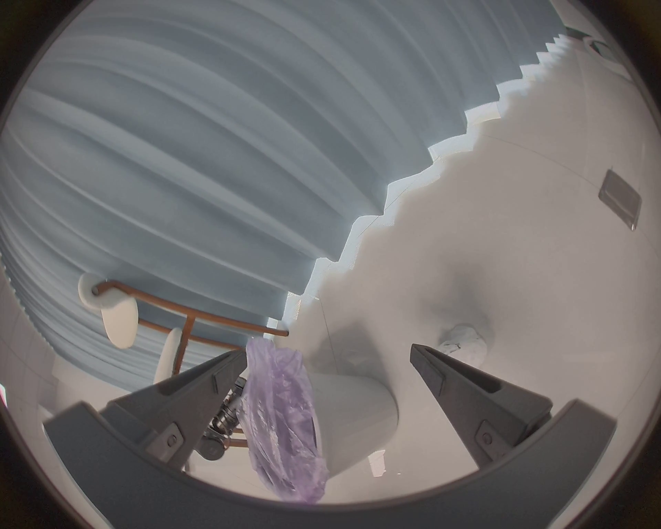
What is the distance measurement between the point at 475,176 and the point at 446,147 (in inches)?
6.81

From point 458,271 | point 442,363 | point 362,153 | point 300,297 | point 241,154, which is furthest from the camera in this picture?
point 300,297

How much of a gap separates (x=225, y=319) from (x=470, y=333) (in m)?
0.699

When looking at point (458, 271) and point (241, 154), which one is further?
point (241, 154)

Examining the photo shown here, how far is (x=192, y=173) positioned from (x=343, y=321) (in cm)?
55.1

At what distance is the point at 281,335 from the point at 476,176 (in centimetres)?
84.0

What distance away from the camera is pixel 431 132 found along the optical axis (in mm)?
397

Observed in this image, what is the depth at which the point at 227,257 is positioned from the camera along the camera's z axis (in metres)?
0.504

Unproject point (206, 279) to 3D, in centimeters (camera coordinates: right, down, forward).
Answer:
(-44.4, 5.2, 56.2)

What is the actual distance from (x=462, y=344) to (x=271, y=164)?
0.580 m

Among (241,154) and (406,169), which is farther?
(406,169)

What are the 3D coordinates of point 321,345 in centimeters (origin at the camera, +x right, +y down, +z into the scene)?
(-2.7, 25.7, 54.1)

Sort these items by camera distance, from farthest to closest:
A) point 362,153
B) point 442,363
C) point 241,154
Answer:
1. point 362,153
2. point 241,154
3. point 442,363

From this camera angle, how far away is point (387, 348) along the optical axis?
0.385m

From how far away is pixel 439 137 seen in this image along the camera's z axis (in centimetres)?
41.2

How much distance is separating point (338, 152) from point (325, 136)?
0.169ft

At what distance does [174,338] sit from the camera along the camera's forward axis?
40.9 centimetres

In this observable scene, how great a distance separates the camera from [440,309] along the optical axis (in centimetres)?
32.5

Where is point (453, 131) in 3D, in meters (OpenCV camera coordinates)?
(0.361, -0.387, 0.374)

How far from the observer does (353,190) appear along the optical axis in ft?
1.574

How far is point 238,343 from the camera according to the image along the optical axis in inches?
33.41

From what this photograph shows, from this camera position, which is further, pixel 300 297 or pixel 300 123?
pixel 300 297

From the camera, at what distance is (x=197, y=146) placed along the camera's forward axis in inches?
12.37
